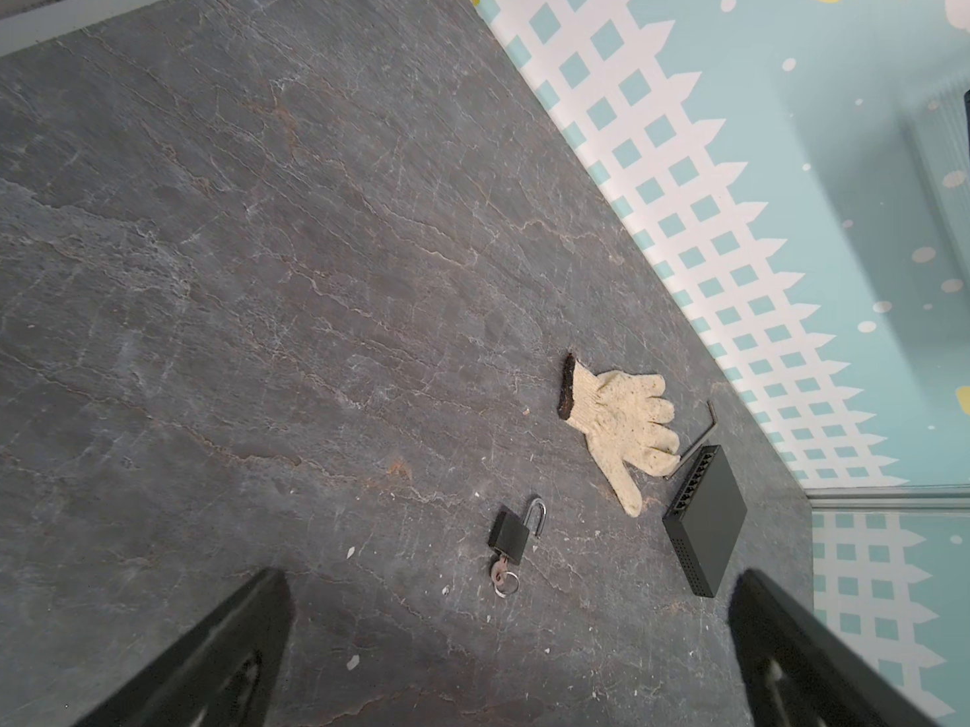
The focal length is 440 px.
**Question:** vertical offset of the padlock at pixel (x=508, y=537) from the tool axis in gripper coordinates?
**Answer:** down by 20.7 cm

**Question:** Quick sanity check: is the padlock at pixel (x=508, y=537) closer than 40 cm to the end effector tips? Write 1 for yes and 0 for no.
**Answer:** 1

